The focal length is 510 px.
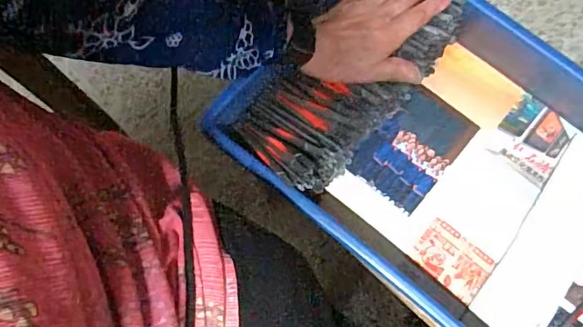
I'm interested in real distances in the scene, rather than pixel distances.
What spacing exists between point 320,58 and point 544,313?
330 millimetres

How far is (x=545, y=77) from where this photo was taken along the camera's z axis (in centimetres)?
51.3

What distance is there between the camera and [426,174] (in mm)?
530

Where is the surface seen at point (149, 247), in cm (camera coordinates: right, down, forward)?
(-7.6, 4.5, 27.2)

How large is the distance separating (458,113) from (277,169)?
219 millimetres

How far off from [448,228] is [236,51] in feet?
0.925

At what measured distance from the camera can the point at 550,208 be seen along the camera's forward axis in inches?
20.33

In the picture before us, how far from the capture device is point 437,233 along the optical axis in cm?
51.2

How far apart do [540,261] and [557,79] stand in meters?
0.183

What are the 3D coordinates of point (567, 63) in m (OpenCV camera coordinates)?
(0.269, -0.097, 0.493)

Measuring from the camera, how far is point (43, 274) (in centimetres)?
16.5

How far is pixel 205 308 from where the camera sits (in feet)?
0.932

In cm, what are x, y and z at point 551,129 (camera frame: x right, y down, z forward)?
(27.8, -3.6, 53.6)

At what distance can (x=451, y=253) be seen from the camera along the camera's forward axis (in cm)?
50.7

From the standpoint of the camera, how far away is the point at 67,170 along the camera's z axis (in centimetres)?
25.3

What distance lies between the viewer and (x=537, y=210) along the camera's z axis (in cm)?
51.6

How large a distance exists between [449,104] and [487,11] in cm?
10.0

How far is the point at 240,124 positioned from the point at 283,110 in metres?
0.043

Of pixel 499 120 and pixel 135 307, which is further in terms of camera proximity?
pixel 499 120

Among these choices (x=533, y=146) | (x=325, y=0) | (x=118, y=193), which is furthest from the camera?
(x=533, y=146)

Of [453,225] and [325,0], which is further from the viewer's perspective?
[453,225]

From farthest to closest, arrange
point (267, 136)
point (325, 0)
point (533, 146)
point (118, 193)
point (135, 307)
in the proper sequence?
point (533, 146), point (267, 136), point (325, 0), point (118, 193), point (135, 307)

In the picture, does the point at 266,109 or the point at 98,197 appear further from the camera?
the point at 266,109
